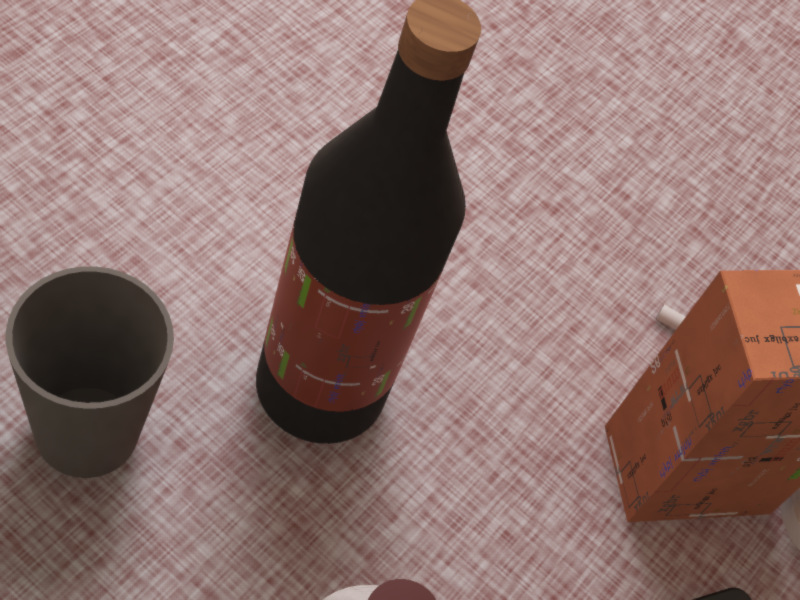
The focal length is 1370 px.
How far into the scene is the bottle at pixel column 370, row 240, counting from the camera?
About 60.6 centimetres
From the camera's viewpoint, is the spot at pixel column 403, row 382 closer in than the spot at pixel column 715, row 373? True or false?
False
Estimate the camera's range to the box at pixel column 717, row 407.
About 67.3 centimetres
